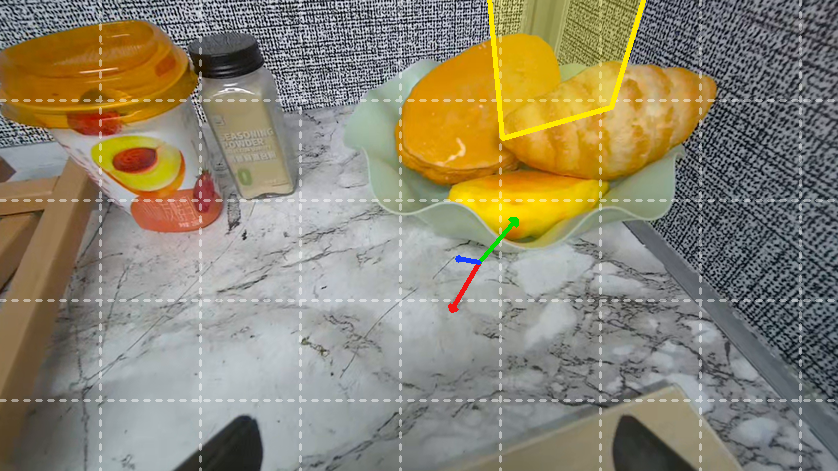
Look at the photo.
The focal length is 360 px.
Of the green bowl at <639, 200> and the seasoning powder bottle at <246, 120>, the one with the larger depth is the seasoning powder bottle.
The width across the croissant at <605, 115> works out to 0.07 meters.
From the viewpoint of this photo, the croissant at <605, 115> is 0.22 meters away.
